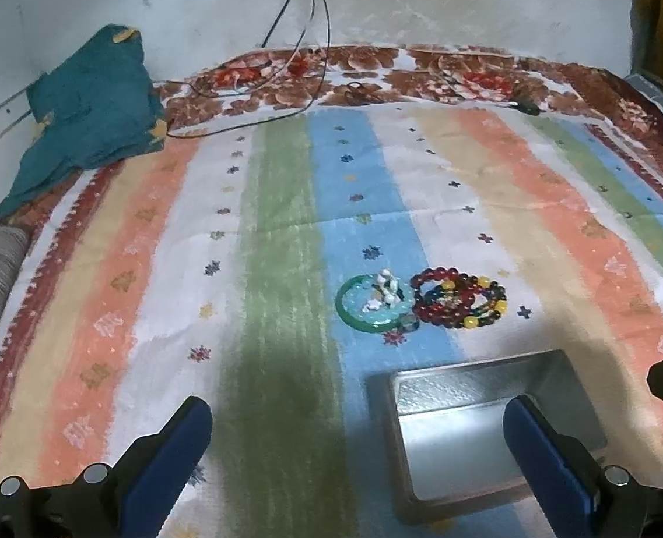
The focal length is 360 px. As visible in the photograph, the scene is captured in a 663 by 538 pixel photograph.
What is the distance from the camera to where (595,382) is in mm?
260

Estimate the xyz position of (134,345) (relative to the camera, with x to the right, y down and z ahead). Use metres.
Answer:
(-0.210, 0.076, 0.333)

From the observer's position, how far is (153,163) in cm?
62.9

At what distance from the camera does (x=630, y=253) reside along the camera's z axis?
1.275ft

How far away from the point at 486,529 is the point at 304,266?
0.32 m

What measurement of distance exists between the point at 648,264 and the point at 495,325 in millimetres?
311

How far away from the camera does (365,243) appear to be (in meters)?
0.42

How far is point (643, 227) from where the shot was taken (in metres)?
0.44

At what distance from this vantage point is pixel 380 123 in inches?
26.60

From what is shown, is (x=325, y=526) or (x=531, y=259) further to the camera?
(x=531, y=259)

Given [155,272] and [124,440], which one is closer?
[124,440]

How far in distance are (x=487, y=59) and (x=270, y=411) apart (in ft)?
3.65

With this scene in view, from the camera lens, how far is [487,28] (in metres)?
0.86

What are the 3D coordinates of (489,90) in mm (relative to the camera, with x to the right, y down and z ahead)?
(406, -486, 802)

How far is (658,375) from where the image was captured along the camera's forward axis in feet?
0.34

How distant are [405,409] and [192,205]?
0.42 metres

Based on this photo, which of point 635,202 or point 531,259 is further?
point 635,202
